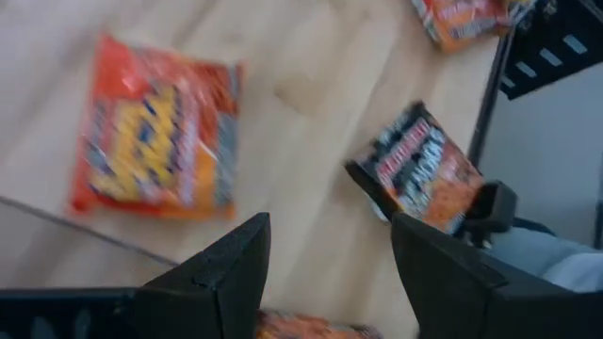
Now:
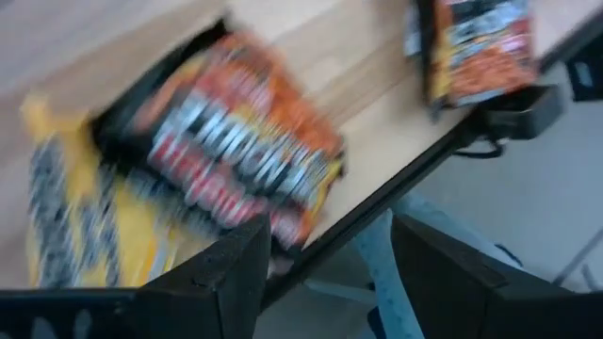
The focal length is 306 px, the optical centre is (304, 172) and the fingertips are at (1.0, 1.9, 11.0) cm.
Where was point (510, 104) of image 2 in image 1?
[475, 211]
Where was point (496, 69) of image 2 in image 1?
[450, 196]
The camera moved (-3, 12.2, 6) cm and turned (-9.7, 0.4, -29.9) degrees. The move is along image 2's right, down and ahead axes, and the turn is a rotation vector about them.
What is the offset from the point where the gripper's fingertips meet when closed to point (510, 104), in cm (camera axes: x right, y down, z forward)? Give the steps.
Match in image 1: (475, 211)
Lens distortion: small
With the camera's turn undone = (475, 211) rotated by (9.7, -0.4, 29.9) degrees = (439, 238)
Parallax in y = 238 - 104 = 134 px
Pixels from centre = 238 - 172 = 66 px
Depth = (focal length · move down - pixels from centre · move ahead) / parallax = (306 · 12.2 - 66 · 6) / 134 = (3733.2 - 396) / 134 = 3337.2 / 134 = 24.9 cm
Right of the camera ≈ 17.0 cm
Down from the camera ≈ -5.6 cm
Offset = (right, down, depth) - fingertips = (17.0, -5.6, 24.9) - (1.0, 1.9, 11.0) = (16.0, -7.5, 13.9) cm
Is that point where the fingertips would close? no
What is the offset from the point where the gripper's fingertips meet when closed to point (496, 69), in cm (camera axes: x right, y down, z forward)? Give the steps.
Match in image 1: (450, 196)
Lens distortion: small
With the camera's turn undone = (450, 196) rotated by (9.7, -0.4, 29.9) degrees = (427, 214)
Parallax in y = 214 - 69 = 145 px
Pixels from centre = 214 - 172 = 42 px
Depth = (focal length · move down - pixels from centre · move ahead) / parallax = (306 · 12.2 - 42 · 6) / 145 = (3733.2 - 252) / 145 = 3481.2 / 145 = 24.0 cm
Right of the camera ≈ 15.2 cm
Down from the camera ≈ -8.2 cm
Offset = (right, down, depth) - fingertips = (15.2, -8.2, 24.0) - (1.0, 1.9, 11.0) = (14.2, -10.1, 13.0) cm
Is that point where the fingertips would close? no
